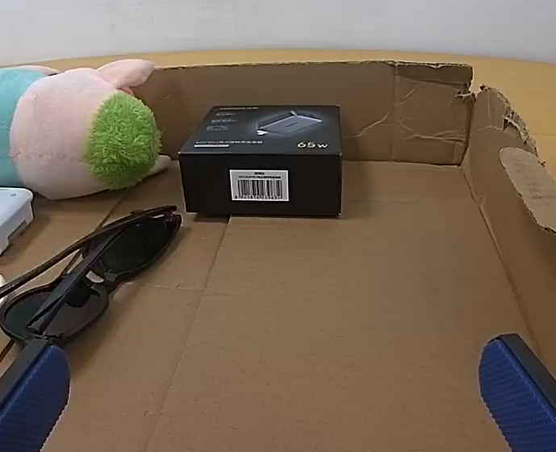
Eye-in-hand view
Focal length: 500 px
**Question:** Which one is closer to the lens, point <424, 150> or point <8, 88>, in this image?
**Answer:** point <8, 88>

**Question:** Which one is closer to the lens, point <252, 324> or point <355, 146>, in this image?
**Answer:** point <252, 324>

**Question:** Which one is closer to the lens, point <186, 24> or point <535, 387>, in this image?
**Answer:** point <535, 387>

**Question:** distance camera point <375, 307>
Give it in inches. Number only.
**Answer:** 9.4

**Question:** Compute the norm of the vector from point <186, 24> to point <375, 307>. Give it in inches. Number only.
**Answer:** 28.6

